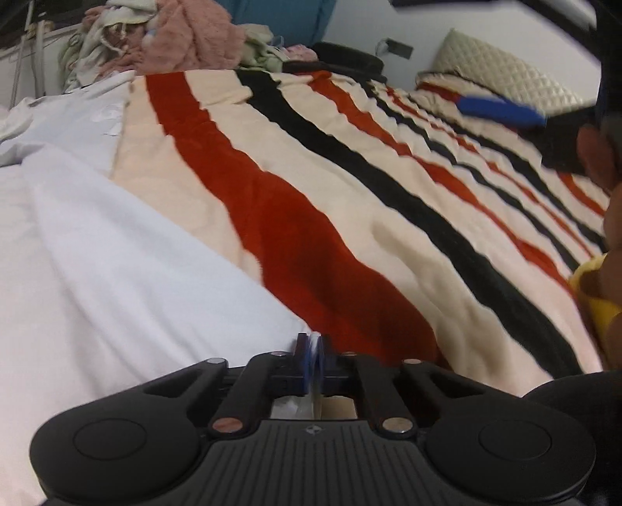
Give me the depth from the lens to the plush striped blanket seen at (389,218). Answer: roughly 12.0 inches
